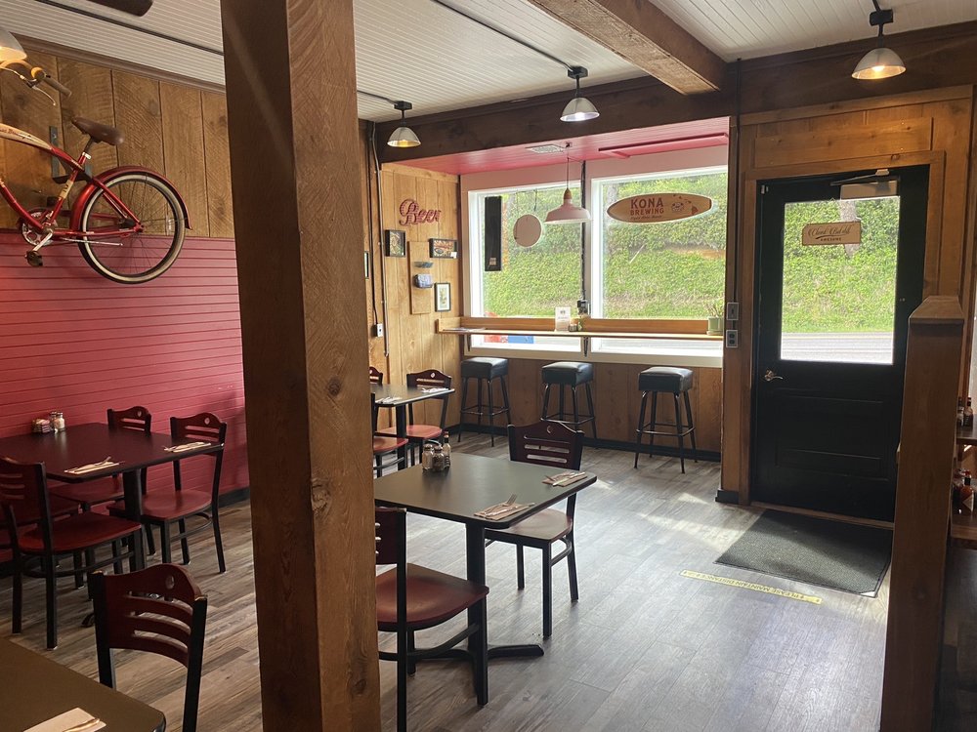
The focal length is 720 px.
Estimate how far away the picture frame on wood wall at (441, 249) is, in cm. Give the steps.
Endpoints: (429, 248), (458, 248)
Actual span ≈ 29.6 cm
Apparent span = 458 − 429 = 29 px
Depth = focal length × actual span / apparent span = 720 × 29.6 / 29 = 734.9 cm
